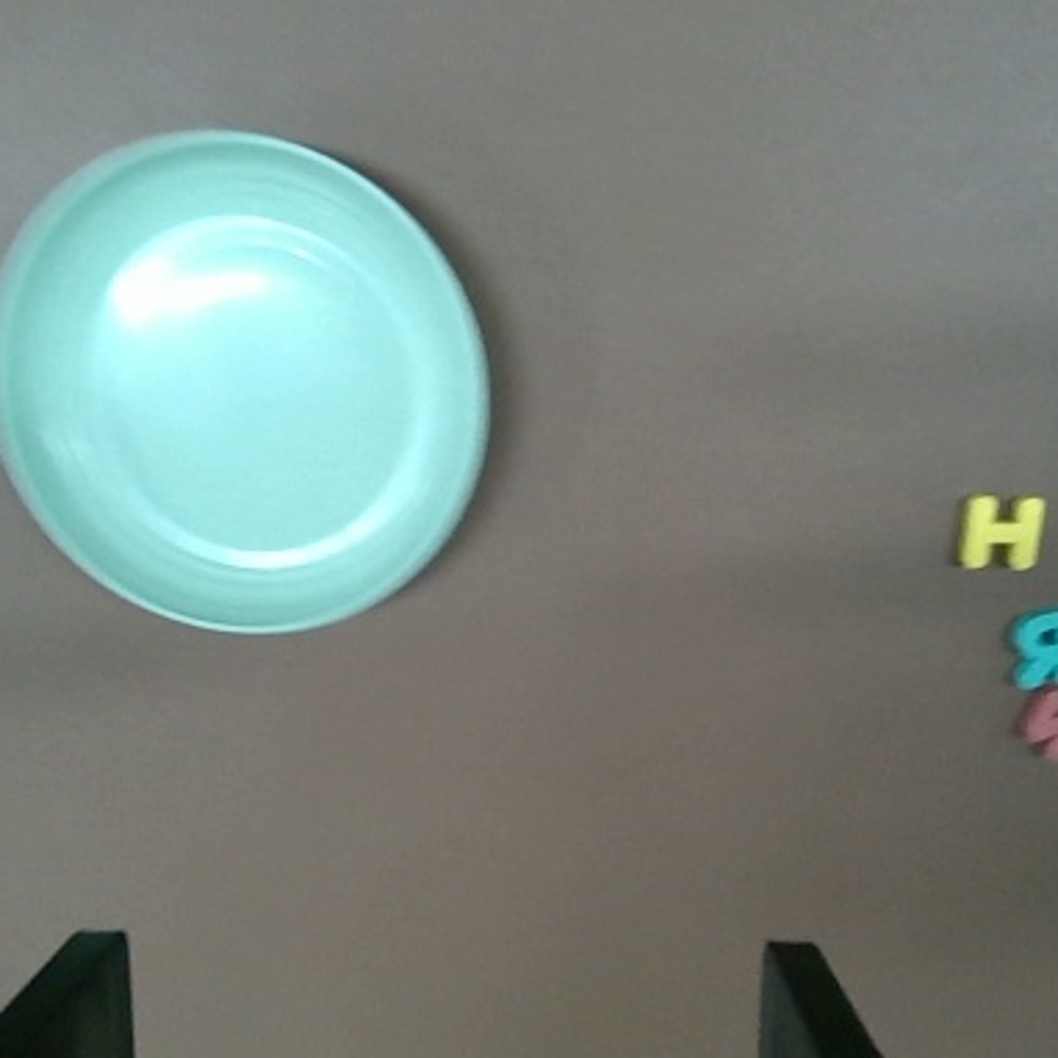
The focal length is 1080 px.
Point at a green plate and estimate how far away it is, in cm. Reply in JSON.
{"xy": [239, 375], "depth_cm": 44.8}
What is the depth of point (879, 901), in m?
0.518
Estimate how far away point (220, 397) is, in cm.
45.1
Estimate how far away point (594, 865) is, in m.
0.516
